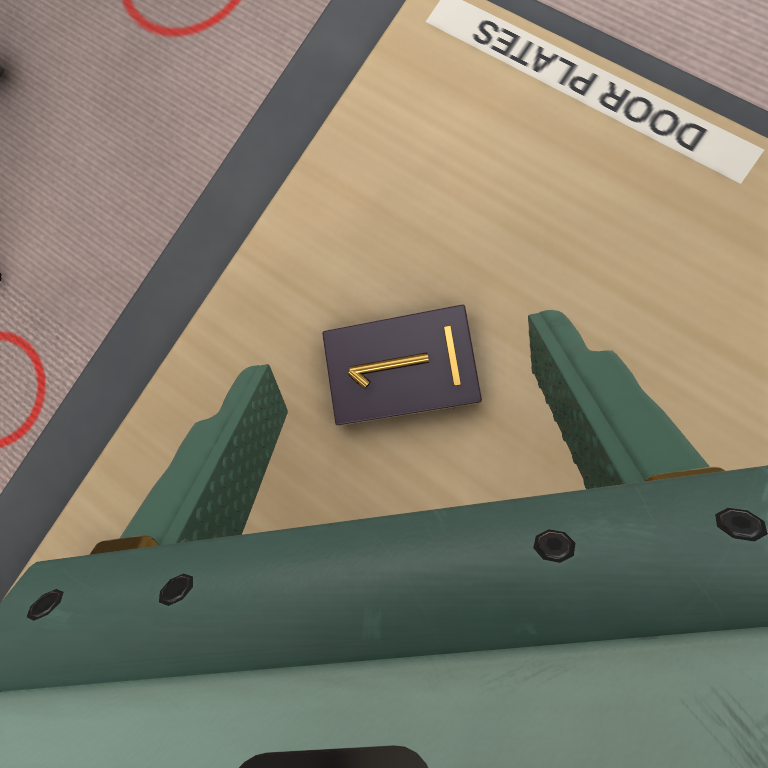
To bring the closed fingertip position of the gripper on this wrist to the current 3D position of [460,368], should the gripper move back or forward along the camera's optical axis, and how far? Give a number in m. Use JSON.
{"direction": "forward", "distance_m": 0.032}

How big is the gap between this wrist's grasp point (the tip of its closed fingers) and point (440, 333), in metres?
0.042

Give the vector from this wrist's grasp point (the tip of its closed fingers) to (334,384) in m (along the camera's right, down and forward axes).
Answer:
(-0.025, 0.006, 0.040)

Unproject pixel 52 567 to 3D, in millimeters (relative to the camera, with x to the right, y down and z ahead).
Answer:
(-52, 29, 73)

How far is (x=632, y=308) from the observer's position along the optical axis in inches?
7.33

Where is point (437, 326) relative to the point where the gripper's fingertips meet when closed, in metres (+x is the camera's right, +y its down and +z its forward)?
(0.016, -0.017, 0.035)

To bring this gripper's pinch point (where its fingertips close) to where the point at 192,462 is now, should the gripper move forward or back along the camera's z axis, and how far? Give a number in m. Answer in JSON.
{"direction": "back", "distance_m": 0.040}

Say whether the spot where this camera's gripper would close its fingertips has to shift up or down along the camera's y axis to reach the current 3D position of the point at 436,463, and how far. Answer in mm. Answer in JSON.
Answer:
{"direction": "down", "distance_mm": 39}

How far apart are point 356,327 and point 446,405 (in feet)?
0.160

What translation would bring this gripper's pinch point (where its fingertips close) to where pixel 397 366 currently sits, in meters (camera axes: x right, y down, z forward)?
(0.000, -0.001, 0.035)

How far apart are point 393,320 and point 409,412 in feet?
0.125

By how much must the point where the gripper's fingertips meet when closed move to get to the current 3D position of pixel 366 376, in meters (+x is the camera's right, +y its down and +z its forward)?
(-0.012, 0.003, 0.038)

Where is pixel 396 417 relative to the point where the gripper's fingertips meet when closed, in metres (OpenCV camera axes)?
(0.000, 0.020, 0.045)

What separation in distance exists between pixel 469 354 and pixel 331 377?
5.7 cm

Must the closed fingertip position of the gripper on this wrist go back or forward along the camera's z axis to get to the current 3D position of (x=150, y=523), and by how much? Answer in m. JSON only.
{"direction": "back", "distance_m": 0.056}

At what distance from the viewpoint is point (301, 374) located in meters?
0.205

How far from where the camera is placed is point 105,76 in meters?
1.271

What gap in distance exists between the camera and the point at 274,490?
203 mm

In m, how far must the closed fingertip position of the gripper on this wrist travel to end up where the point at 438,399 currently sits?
0.039

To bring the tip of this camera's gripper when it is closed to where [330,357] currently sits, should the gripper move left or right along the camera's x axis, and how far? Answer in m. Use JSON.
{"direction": "left", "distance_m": 0.027}
